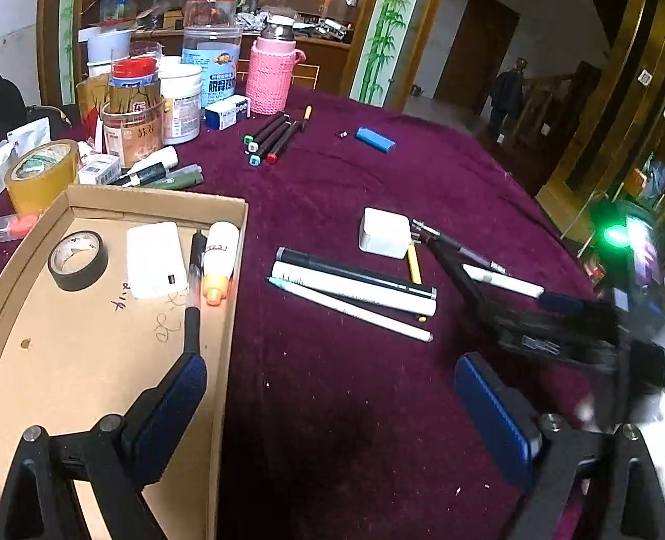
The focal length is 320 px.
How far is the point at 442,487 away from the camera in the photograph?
0.573 feet

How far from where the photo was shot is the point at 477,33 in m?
3.424

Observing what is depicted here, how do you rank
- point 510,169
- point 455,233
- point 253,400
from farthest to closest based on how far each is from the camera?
point 510,169 → point 455,233 → point 253,400

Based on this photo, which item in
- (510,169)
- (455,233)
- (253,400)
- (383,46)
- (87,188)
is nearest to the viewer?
(253,400)

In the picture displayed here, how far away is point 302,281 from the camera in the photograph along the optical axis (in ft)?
0.872

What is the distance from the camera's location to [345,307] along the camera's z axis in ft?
0.856

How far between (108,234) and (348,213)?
0.862 feet

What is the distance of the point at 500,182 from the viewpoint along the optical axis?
1.841 feet

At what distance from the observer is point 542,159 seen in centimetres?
252.8

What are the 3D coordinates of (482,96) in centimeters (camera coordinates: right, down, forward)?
(242.4, -277.5, 415.5)

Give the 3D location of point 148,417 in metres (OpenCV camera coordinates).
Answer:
(-0.051, 0.041, 0.071)

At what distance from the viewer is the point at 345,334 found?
0.250m

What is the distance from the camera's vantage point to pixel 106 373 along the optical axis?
17.2 cm

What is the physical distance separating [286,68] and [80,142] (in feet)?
1.172

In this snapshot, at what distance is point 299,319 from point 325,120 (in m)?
0.446

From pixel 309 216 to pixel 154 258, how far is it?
176mm

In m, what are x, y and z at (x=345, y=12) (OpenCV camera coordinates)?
(0.056, -1.091, 1.019)

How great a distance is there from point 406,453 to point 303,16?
1.459m

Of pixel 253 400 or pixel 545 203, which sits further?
pixel 545 203

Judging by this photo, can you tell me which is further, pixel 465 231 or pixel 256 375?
pixel 465 231

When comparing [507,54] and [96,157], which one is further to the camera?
[507,54]

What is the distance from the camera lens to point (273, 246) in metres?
0.298

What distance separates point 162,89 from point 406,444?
46.8cm
